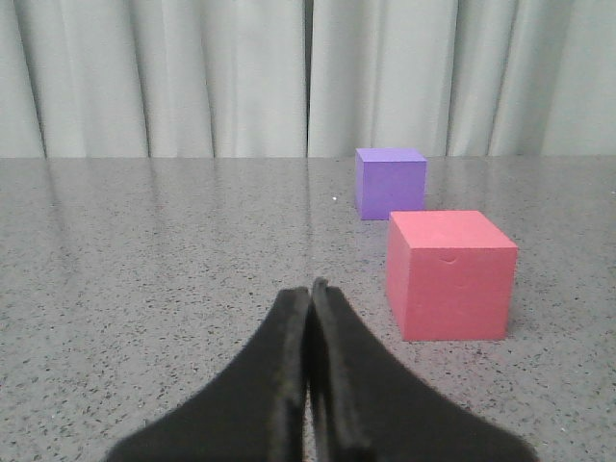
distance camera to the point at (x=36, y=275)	14.2 inches
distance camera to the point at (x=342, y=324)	3.8 inches
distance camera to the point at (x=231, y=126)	27.9 inches
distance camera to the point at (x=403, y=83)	26.9 inches
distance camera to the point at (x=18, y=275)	14.2 inches
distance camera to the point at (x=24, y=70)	26.3 inches
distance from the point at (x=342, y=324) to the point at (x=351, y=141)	25.4 inches
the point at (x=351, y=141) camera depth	28.6 inches
